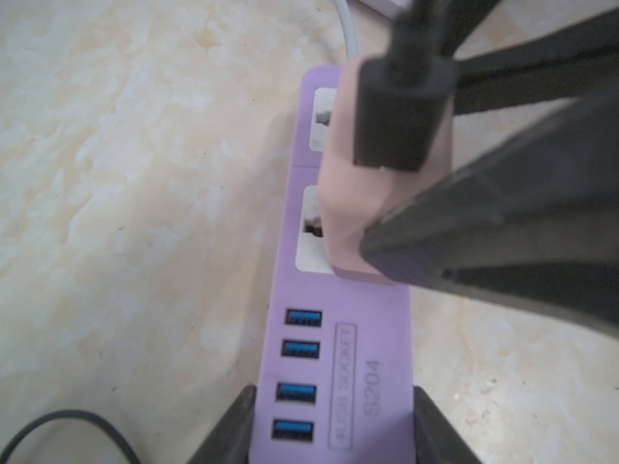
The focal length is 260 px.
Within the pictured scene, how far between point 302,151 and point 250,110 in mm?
65

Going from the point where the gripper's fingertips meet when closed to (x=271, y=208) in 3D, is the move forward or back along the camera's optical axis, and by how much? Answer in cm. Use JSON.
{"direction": "forward", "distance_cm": 3.3}

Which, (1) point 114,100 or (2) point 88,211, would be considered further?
(1) point 114,100

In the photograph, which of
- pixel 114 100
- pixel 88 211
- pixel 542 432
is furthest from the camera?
pixel 114 100

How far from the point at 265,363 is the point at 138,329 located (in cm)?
6.6

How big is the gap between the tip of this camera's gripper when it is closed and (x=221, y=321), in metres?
0.046

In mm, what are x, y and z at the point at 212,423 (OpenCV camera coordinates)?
(-35, 66, 96)

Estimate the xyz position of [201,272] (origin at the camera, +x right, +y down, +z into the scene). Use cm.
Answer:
(-4.8, 1.7, 11.7)

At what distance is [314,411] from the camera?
72 mm

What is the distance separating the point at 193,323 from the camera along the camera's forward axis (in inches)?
4.30

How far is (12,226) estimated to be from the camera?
0.129m

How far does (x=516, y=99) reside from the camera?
6.1 cm

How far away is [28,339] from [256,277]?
9.5cm

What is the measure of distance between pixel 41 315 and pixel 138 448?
6.8cm

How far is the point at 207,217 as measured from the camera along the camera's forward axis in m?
0.126

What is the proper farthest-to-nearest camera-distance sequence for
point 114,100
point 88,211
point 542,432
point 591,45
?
point 114,100 → point 88,211 → point 542,432 → point 591,45

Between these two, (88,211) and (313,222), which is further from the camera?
(88,211)

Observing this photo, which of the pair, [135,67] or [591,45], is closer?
[591,45]

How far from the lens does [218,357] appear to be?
0.341 feet

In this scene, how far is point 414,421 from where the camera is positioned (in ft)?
0.231

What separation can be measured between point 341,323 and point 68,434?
108mm

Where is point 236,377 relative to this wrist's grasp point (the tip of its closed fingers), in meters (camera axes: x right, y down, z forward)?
(-0.032, 0.001, 0.007)

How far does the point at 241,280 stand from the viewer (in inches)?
4.53

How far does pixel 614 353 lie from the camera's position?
100 millimetres

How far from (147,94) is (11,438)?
15.7cm

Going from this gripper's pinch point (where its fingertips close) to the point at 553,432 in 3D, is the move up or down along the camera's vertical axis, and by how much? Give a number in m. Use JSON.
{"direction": "down", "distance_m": 0.018}

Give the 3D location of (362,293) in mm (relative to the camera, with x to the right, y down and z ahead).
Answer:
(17, 19, 82)
